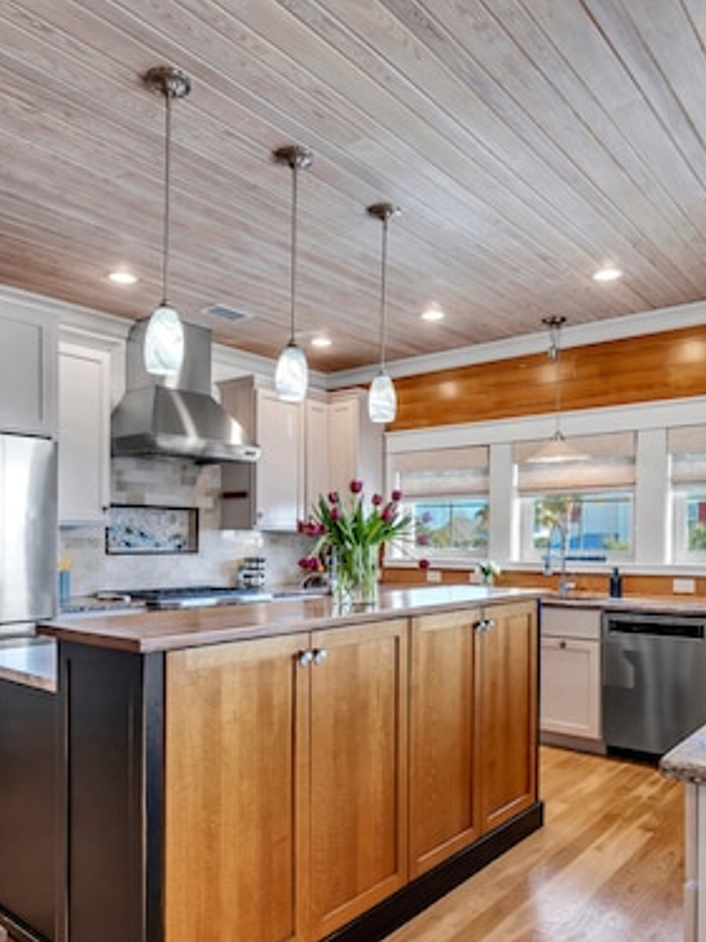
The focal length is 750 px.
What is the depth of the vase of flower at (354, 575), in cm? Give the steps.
Edge pixels: (350, 546), (350, 611)
Physical span ≈ 24.5 cm
Apparent span = 611 − 546 = 65 px
Distance from the camera = focal length × physical span ÷ apparent span = 750 × 24.5 ÷ 65 = 282.7 cm
